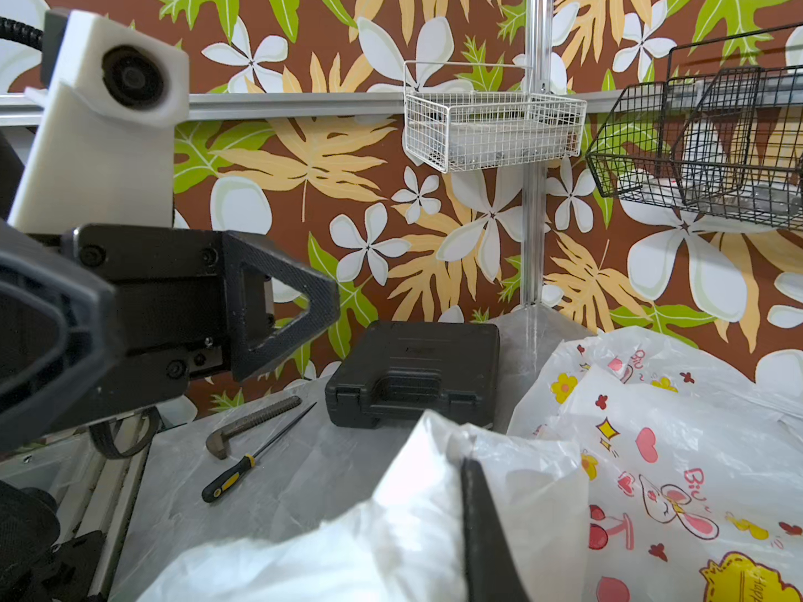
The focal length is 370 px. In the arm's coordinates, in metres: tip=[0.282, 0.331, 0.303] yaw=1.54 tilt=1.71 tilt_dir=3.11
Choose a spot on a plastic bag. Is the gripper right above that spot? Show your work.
Plastic bag: at (748, 501)
Where the gripper would land: (459, 482)
Error right in the picture ≈ 0.228 m
Error up in the picture ≈ 0.159 m, after correcting for the viewing angle (in raw pixels, the point is below the landing spot)
Picture right, in the arm's axes = (cos(yaw), sin(yaw)) = (cos(1.54), sin(1.54)) = (0.031, 1.000)
Picture up, in the arm's axes = (-sin(yaw), cos(yaw)) = (-1.000, 0.031)
Move = error right × picture right + error up × picture up = 0.228 × (0.031, 1.000) + 0.159 × (-1.000, 0.031) = (-0.152, 0.233) m
New position = tip + move = (0.282, 0.331) + (-0.152, 0.233) = (0.130, 0.564) m
Length of the move = √((-0.152)² + 0.233²) = 0.278 m
Lined up (within 0.02 m)? 0.278 ≥ 0.02, so no
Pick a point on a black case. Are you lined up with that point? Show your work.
Black case: at (417, 366)
Where the gripper would land: (459, 482)
Error right in the picture ≈ -0.070 m
Error up in the picture ≈ 0.389 m
Picture right, in the arm's axes = (cos(yaw), sin(yaw)) = (cos(1.54), sin(1.54)) = (0.031, 1.000)
Picture up, in the arm's axes = (-sin(yaw), cos(yaw)) = (-1.000, 0.031)
Move = error right × picture right + error up × picture up = -0.070 × (0.031, 1.000) + 0.389 × (-1.000, 0.031) = (-0.391, -0.058) m
New position = tip + move = (0.282, 0.331) + (-0.391, -0.058) = (-0.109, 0.273) m
Length of the move = √((-0.391)² + (-0.058)²) = 0.395 m
Lined up (within 0.02 m)? 0.395 ≥ 0.02, so no
